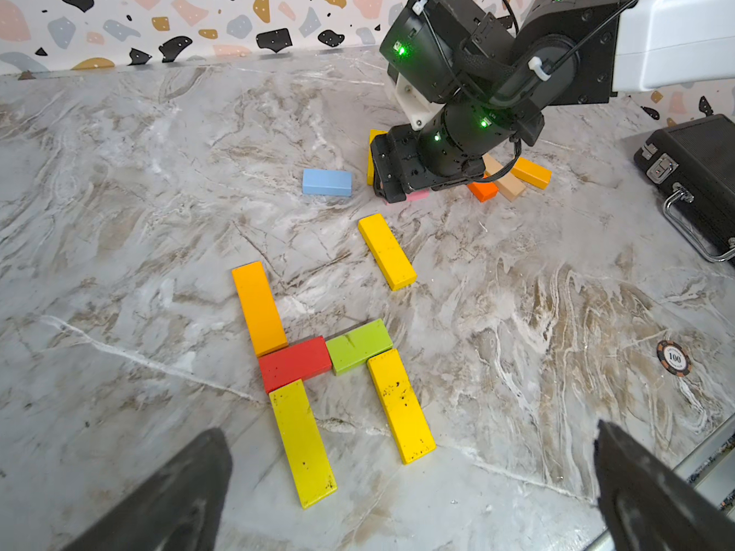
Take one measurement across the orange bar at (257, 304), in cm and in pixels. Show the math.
True span ≈ 9.1 cm
Edge pixels: (245, 265), (273, 352)
Apparent span = √((273 − 245)² + (352 − 265)²) = 91 px
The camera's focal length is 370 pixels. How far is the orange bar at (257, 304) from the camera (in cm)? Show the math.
Depth = focal length × true span ÷ apparent span = 370 × 9.1 ÷ 91 = 37.0 cm
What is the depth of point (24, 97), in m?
0.457
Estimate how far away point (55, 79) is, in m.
0.483
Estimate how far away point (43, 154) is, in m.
0.419
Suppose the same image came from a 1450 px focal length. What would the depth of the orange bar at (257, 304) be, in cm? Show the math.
Depth = focal length × true span ÷ apparent span = 1450 × 9.1 ÷ 91 = 145.0 cm
